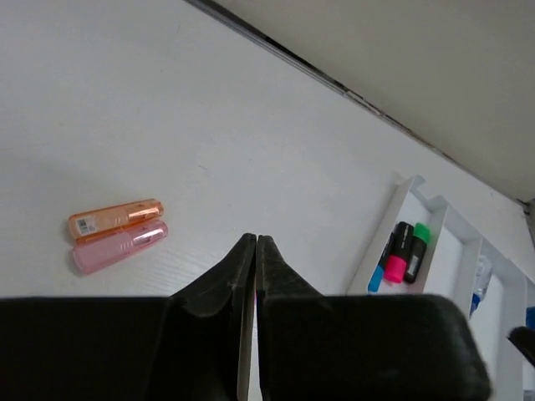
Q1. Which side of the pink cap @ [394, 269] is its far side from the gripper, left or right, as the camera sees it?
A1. right

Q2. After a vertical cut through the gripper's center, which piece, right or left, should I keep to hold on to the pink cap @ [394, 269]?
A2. right

